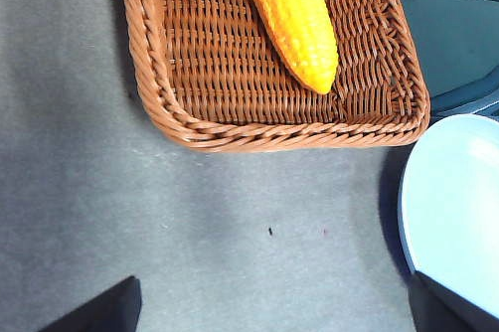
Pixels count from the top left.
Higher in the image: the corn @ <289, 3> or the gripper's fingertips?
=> The corn @ <289, 3> is higher in the image.
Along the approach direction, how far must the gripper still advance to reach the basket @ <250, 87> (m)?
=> The basket @ <250, 87> is 0.218 meters ahead.
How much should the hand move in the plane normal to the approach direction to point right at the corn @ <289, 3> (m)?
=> The gripper should go 0.008 meters to the right and 0.074 meters up.
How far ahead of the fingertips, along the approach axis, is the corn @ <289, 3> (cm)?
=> About 22.3 centimeters.
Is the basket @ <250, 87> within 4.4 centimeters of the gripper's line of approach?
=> Yes
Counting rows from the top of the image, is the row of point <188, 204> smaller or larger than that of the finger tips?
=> The row number is smaller for point <188, 204>.
